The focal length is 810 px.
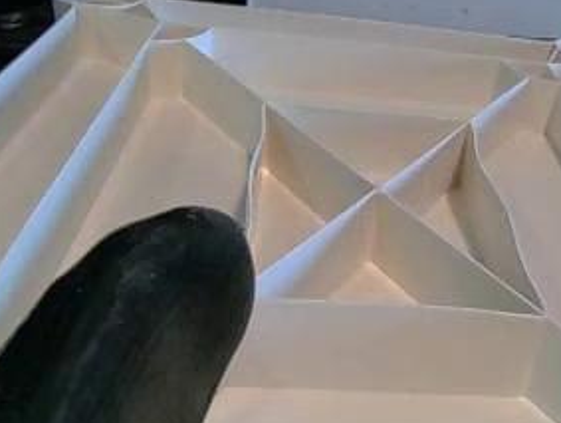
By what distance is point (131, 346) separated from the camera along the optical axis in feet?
0.238

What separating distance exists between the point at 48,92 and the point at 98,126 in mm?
69

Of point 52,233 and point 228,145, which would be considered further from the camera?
point 228,145

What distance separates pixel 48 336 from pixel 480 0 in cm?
68.2

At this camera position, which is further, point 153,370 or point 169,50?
point 169,50

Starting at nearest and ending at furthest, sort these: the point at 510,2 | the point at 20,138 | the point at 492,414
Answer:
1. the point at 492,414
2. the point at 20,138
3. the point at 510,2

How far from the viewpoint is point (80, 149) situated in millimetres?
324

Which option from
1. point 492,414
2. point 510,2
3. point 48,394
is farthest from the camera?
point 510,2

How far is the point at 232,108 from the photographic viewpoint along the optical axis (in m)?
0.411

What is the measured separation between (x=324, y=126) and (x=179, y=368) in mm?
324

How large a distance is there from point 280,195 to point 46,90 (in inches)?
4.96

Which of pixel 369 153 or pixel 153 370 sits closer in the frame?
pixel 153 370

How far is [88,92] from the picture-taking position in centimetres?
42.9

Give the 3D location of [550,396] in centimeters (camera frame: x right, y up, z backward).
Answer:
(8.5, -5.9, -24.3)

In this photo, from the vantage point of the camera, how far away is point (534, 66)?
0.486 m

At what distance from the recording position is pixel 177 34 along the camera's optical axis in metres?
0.475

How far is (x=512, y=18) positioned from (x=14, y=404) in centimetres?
70.0

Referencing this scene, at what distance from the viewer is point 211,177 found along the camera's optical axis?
36.9cm

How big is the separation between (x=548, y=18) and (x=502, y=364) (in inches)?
20.88

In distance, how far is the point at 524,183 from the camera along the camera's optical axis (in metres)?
0.390

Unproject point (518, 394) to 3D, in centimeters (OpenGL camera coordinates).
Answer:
(7.7, -5.9, -25.1)

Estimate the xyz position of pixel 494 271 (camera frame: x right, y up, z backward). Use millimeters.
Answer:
(85, -24, -309)

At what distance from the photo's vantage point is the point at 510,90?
1.552 ft
